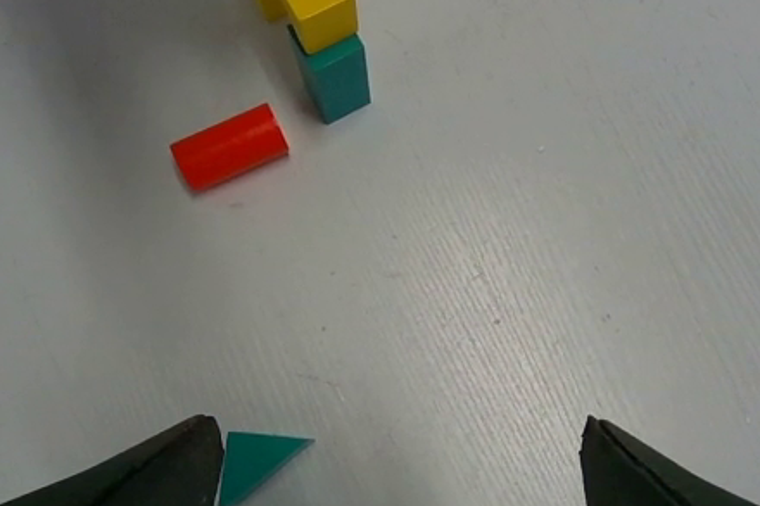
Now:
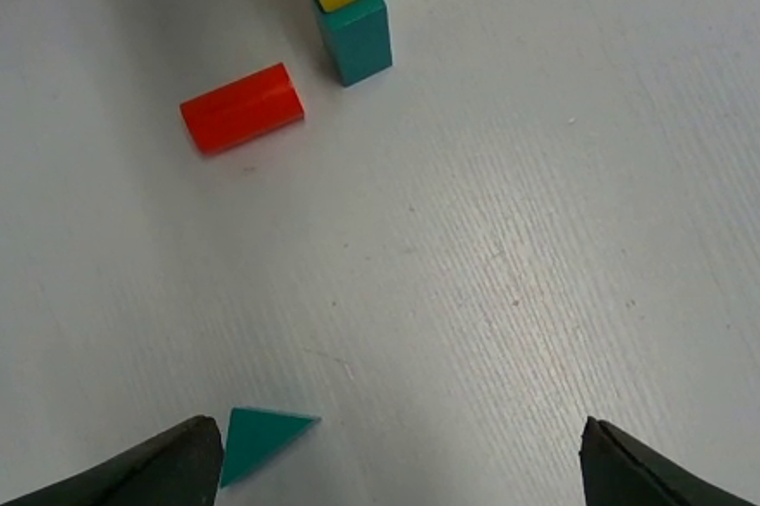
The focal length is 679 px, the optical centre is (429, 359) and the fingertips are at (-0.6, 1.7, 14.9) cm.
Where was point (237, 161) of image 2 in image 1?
[225, 198]
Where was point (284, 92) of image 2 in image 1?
[269, 130]
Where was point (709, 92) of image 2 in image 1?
[668, 118]
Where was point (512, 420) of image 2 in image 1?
[499, 434]
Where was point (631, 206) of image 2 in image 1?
[601, 226]
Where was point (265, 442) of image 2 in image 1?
[260, 465]
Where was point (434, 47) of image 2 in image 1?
[409, 85]
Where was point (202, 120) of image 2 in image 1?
[191, 159]
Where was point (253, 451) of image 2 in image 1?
[248, 474]
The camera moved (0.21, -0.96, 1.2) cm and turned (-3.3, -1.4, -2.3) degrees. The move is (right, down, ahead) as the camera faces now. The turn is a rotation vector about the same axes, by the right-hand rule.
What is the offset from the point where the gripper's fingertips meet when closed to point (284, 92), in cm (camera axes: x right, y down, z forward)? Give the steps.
Same point in image 1: (269, 130)
Lens distortion: small
Without the rotation = (269, 130) rotated by (3.3, 1.4, 2.3) degrees = (293, 81)
Shift in y = 81 − 92 = -11 px
Pixels from centre = 81 − 359 = -278 px
Depth = (focal length × move down − pixels from centre × move ahead) / shift = (679 × (-0.96) − (-278) × 1.2) / (-11) = (-651.84 − (-333.6)) / (-11) = -318.24 / (-11) = 28.9 cm
Right of the camera = (x − centre x) × depth / focal length = (284 − 429) × 28.9 / 679 = -6.2 cm
Down from the camera = (y − centre y) × depth / focal length = (92 − 359) × 28.9 / 679 = -11.4 cm
From the fingertips = (right, down, depth) − fingertips = (-6.2, -11.4, 28.9) − (-0.6, 1.7, 14.9) = (-5.6, -13.1, 14.0) cm
Is that point where the fingertips would close? no
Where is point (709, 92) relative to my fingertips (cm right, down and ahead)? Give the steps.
Same point in image 1: (668, 118)
Lens distortion: small, but the shift is too small to rely on once the turn is undone
Depth by eye ≈ 31.8 cm
Right of the camera ≈ 13.3 cm
Down from the camera ≈ -12.6 cm
From the fingertips = (right, down, depth) − fingertips = (13.3, -12.6, 31.8) − (-0.6, 1.7, 14.9) = (13.9, -14.3, 16.9) cm
Is that point where the fingertips would close? no
